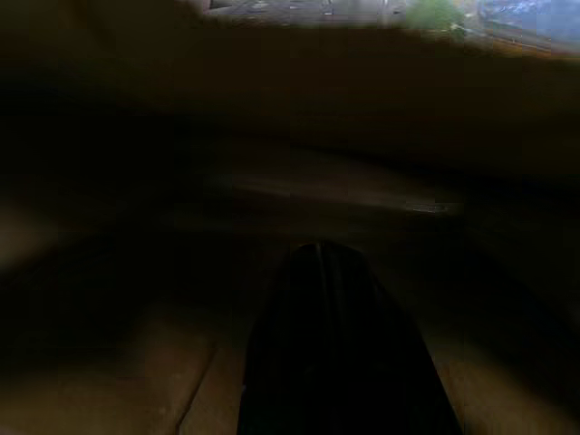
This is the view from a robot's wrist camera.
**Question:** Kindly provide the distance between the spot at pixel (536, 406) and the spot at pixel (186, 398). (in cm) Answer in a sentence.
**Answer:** I'd say 8 cm.

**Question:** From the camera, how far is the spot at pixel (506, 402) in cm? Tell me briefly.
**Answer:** Roughly 9 cm from the viewpoint.

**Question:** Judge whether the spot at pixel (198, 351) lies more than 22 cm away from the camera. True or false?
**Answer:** False

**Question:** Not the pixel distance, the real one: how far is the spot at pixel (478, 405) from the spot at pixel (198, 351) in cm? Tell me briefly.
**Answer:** About 7 cm, straight-line.

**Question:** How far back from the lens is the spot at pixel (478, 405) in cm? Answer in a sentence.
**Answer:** The camera is 8 cm from the spot at pixel (478, 405).

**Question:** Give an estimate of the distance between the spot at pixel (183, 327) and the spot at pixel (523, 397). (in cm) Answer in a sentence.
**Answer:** I get 9 cm.

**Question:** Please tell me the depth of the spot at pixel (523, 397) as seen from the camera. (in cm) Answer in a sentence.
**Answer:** I'd say 9 cm.

